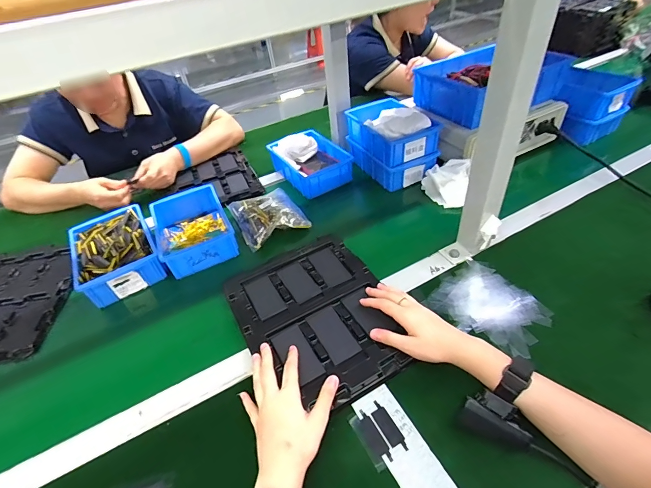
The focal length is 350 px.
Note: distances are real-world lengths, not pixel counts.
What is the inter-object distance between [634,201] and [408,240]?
0.530m

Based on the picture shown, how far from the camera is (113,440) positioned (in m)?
0.437

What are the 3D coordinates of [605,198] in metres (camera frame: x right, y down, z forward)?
(0.678, -0.110, 0.838)

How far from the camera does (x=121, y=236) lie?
660mm

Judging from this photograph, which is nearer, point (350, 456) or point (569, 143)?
point (350, 456)

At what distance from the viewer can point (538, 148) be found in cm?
107.3

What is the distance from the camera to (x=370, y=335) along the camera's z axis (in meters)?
0.479

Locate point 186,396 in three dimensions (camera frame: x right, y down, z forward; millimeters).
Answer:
(-191, 209, 476)

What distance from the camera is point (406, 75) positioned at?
3.892ft

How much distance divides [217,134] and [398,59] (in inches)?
26.71

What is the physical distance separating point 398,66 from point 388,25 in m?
0.128

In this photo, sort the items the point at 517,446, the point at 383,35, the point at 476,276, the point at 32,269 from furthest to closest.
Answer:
the point at 383,35 > the point at 32,269 > the point at 476,276 > the point at 517,446

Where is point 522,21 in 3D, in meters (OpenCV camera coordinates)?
(0.207, -0.233, 0.363)

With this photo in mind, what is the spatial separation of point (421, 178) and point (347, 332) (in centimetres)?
44.9

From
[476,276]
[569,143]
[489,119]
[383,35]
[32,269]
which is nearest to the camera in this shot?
[489,119]

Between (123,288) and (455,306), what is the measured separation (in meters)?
0.567

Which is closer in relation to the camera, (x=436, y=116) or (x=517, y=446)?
(x=517, y=446)

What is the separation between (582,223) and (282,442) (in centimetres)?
93.6

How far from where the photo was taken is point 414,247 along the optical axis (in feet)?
2.859

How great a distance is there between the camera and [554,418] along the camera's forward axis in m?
0.374

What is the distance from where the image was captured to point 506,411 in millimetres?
381

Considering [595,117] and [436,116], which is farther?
[595,117]

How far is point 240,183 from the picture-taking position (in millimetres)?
869
